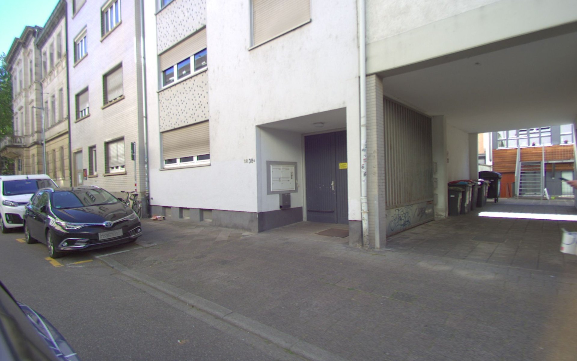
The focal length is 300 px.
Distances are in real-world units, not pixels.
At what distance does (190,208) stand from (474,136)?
1261 cm

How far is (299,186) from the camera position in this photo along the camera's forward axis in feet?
29.6

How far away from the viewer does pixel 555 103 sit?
27.0ft

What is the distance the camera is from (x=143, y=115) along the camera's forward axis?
11.7 meters

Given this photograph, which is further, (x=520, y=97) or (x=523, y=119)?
(x=523, y=119)

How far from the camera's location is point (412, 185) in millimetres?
7456

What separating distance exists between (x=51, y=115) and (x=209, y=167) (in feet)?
67.8

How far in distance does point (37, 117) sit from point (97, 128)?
14261 mm

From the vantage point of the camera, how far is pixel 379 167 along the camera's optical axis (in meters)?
5.55

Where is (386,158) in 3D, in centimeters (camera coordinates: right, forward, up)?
(199, 584, 40)

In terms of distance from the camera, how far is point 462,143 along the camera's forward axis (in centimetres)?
1273

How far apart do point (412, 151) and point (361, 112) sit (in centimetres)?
253

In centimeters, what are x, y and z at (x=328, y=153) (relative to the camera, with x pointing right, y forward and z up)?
(127, 864, 73)

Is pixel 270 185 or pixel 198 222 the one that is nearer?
pixel 270 185

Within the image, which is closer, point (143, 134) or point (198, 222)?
point (198, 222)

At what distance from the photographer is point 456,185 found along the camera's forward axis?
1007 cm

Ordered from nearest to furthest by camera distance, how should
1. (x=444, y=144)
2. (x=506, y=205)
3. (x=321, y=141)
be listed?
(x=321, y=141) → (x=444, y=144) → (x=506, y=205)

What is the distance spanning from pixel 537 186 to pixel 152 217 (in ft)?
70.1

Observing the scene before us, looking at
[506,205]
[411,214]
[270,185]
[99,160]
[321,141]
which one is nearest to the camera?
[411,214]

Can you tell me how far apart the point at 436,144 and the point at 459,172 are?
3.68m

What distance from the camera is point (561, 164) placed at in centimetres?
1718

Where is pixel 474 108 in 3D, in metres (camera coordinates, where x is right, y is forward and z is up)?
(5.49, 8.61, 1.98)

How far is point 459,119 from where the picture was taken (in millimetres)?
10230
